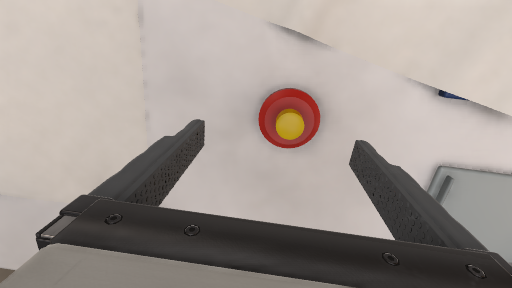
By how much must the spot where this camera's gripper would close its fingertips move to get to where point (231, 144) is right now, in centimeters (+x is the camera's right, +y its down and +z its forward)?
(-4.8, 0.2, 7.2)

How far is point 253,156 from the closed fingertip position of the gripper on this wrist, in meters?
0.08

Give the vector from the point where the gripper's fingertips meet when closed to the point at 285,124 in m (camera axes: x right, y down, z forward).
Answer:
(0.010, -0.018, 0.025)

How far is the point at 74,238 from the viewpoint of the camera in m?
0.06

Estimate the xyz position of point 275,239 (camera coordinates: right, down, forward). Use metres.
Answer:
(0.006, 0.029, 0.071)

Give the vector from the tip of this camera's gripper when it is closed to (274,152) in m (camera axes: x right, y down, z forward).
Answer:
(0.003, 0.011, 0.071)

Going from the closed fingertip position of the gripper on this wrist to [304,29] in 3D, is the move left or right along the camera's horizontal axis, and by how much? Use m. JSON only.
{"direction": "right", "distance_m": 0.025}

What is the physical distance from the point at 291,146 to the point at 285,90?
62 millimetres

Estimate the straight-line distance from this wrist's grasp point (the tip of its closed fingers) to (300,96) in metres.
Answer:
0.06

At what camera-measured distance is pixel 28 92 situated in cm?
26.9

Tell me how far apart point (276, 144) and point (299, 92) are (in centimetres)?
6.2

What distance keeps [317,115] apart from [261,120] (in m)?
0.06

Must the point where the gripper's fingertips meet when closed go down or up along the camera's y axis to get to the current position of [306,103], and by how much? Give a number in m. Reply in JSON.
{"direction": "up", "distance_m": 0.040}

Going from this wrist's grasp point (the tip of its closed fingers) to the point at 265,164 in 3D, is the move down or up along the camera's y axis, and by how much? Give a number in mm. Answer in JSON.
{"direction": "down", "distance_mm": 26}

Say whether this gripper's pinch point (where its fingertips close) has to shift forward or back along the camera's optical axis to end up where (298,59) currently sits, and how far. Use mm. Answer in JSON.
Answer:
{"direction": "forward", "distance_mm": 31}

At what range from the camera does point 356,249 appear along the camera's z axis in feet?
0.23

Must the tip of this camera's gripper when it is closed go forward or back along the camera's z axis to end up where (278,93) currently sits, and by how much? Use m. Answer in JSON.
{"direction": "forward", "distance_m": 0.036}

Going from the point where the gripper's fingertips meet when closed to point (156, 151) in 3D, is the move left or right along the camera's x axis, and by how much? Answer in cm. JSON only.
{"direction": "left", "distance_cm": 7.7}

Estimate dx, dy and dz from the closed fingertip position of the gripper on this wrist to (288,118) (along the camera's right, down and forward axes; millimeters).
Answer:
(13, -23, 22)

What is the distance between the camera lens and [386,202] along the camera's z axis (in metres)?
0.14
